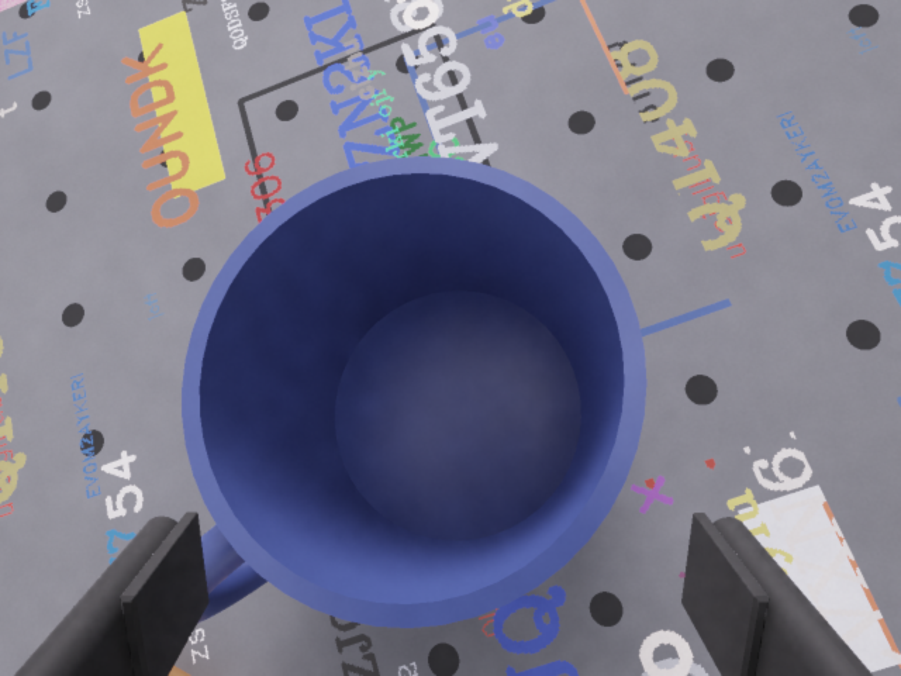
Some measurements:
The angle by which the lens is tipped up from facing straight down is 16°.
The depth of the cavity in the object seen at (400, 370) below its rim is 6.9 cm.
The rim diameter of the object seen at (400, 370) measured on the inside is 8.2 cm.
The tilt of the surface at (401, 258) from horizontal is 87°.
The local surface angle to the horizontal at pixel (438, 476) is 0°.
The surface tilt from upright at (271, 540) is 1°.
